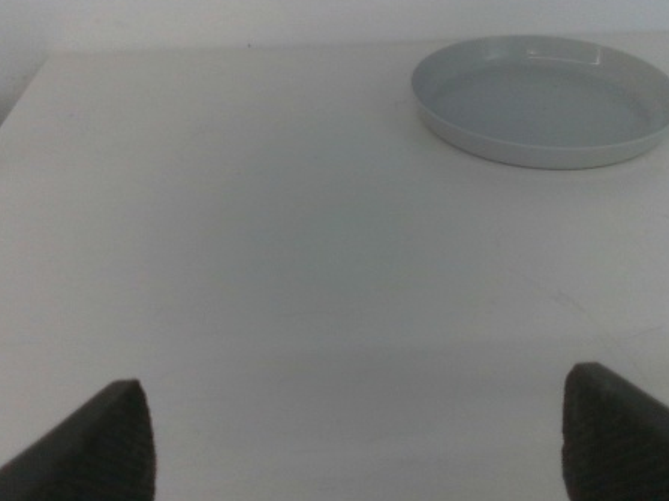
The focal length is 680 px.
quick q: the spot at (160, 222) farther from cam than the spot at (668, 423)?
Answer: yes
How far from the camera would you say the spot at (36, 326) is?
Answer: About 32.0 centimetres from the camera.
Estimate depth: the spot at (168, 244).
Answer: Approximately 37.0 centimetres.
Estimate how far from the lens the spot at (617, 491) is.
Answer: Depth: 9.9 centimetres.
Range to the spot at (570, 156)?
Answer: The spot at (570, 156) sits about 41.2 centimetres away.
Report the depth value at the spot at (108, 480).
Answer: 9.9 centimetres, roughly.
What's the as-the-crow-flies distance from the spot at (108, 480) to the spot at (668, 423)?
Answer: Roughly 7.9 centimetres in a straight line.
